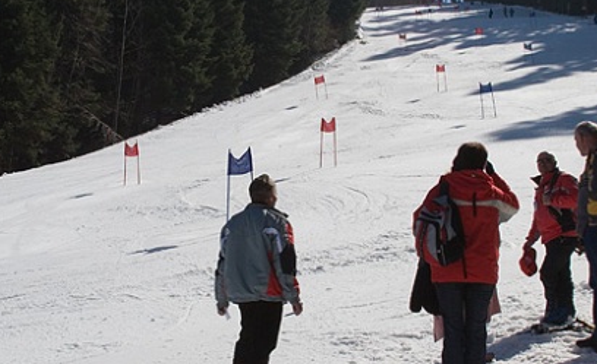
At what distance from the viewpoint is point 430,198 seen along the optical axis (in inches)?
198

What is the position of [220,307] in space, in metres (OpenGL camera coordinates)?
(-0.55, -0.88, -5.68)

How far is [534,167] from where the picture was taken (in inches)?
755

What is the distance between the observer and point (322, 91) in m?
36.7

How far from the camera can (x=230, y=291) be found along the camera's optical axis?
218 inches

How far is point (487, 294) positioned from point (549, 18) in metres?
71.5

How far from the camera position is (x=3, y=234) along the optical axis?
14.8m

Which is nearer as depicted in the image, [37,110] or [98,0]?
[37,110]

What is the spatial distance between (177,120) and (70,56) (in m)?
4.95

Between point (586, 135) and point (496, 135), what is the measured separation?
61.9 feet

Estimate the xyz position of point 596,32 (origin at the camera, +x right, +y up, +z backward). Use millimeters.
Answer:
(20420, 10245, -55948)

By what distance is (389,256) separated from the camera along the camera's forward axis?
11.5m

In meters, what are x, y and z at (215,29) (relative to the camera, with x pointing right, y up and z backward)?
(-3.96, 7.29, -38.59)

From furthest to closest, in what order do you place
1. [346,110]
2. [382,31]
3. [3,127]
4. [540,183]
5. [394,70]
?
[382,31], [394,70], [346,110], [3,127], [540,183]

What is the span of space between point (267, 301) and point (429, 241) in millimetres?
1255

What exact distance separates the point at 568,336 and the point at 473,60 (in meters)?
41.1

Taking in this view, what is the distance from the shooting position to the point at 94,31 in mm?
32250

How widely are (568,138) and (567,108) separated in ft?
22.3

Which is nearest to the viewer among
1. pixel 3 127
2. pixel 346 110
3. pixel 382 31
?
pixel 3 127

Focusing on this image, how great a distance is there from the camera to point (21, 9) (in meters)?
26.0

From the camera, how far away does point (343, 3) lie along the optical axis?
62.2 metres

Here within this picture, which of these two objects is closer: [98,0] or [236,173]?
[236,173]
